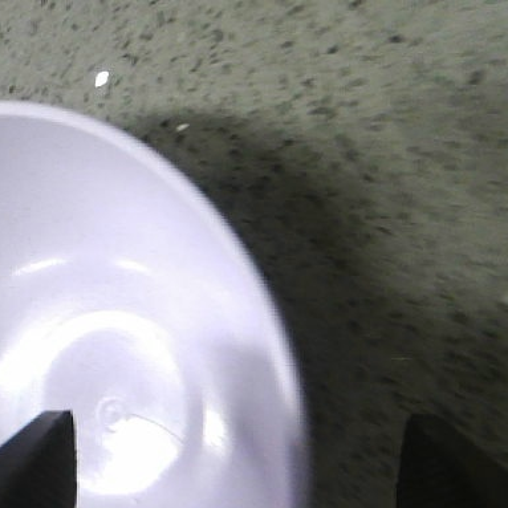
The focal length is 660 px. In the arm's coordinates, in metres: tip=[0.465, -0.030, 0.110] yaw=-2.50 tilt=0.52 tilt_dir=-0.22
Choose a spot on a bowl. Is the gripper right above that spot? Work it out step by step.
Bowl: at (20, 264)
Going straight down, the gripper lands at: (272, 441)
Offset right in the image ≈ -0.073 m
Offset up in the image ≈ 0.039 m
Image right, in the arm's axes = (cos(yaw), sin(yaw)) = (cos(-2.50), sin(-2.50)) = (-0.801, -0.598)
Image up, in the arm's axes = (-sin(yaw), cos(yaw)) = (0.598, -0.801)
Move = offset right × image right + offset up × image up = -0.073 × (-0.801, -0.598) + 0.039 × (0.598, -0.801) = (0.082, 0.012) m
Target = tip + move = (0.465, -0.030) + (0.082, 0.012) = (0.547, -0.018) m
Length of the move = √(0.082² + 0.012²) = 0.083 m
Lined up (within 0.02 m)? 0.083 ≥ 0.02, so no
